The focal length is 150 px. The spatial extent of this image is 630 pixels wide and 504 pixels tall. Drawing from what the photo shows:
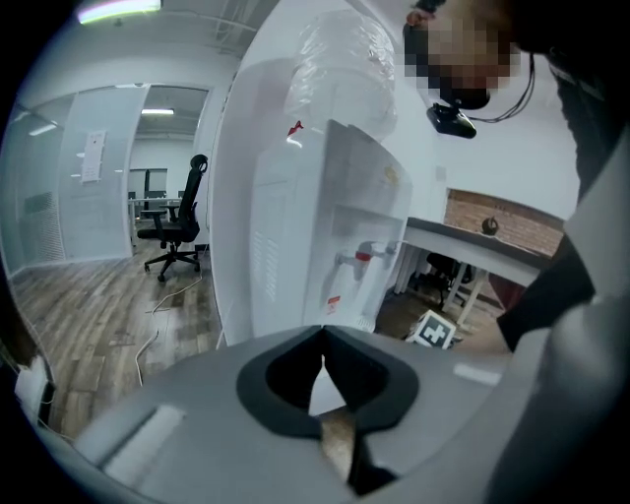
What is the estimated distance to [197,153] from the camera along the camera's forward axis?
1.423 meters

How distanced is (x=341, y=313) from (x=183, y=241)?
1601 millimetres

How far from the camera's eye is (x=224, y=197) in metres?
0.315

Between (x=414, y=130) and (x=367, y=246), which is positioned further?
(x=414, y=130)

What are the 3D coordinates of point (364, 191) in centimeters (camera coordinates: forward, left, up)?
(18.3, -6.2, 8.0)

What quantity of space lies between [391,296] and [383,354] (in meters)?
1.526

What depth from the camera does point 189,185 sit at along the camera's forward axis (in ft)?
3.461

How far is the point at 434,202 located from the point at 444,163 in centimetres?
55.5

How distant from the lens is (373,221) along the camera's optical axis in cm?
22.9

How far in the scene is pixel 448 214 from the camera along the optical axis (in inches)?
66.16

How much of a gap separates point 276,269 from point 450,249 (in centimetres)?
38.5

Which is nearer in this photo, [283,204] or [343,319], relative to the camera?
[283,204]

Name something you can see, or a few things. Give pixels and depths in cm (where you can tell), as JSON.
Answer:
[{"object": "desk", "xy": [492, 245]}, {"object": "office chair", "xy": [177, 231]}, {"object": "dispenser", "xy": [335, 226], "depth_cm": 17.9}]

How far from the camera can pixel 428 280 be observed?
1.697m

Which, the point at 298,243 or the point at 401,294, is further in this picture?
the point at 401,294

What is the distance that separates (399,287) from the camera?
4.613 feet

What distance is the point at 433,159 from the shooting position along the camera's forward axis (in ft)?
4.361

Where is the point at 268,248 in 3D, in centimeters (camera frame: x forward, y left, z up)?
(26.9, 9.1, 0.6)
